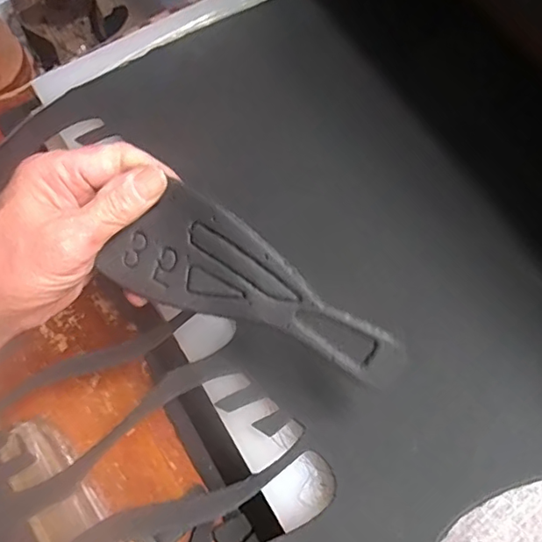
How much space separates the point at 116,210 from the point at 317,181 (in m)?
0.216

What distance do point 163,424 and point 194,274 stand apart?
0.512 feet

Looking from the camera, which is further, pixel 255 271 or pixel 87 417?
pixel 87 417

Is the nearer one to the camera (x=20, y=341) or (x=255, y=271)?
(x=255, y=271)

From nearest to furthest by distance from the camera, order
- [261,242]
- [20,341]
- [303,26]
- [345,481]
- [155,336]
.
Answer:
1. [261,242]
2. [345,481]
3. [155,336]
4. [20,341]
5. [303,26]

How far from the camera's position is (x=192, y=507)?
1.003 feet

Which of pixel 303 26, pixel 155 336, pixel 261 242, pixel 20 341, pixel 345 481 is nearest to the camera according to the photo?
pixel 261 242

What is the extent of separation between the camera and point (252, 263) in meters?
0.263

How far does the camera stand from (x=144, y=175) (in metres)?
0.272

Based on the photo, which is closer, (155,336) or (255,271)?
(255,271)

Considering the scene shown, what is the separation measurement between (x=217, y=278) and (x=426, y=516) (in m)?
0.178

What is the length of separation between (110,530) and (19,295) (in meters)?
0.147

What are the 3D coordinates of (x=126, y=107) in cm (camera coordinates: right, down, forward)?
(-11.3, -12.8, 41.9)

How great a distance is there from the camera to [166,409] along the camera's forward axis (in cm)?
38.2

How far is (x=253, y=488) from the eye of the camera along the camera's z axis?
0.306m

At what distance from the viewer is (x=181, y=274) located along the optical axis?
0.275 metres

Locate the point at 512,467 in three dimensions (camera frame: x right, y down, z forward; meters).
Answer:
(0.141, 0.114, 0.310)

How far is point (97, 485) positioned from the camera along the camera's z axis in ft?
1.218

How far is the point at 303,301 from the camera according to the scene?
0.261 m

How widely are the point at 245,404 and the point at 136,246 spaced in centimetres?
11.8

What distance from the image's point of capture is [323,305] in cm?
25.9

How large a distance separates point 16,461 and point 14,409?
5.0cm

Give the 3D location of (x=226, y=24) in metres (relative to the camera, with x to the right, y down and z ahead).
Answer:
(-0.036, -0.200, 0.432)
